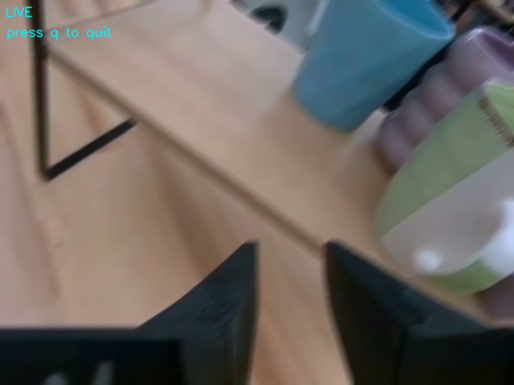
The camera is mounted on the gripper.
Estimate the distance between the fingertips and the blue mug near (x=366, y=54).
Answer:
About 18.3 cm.
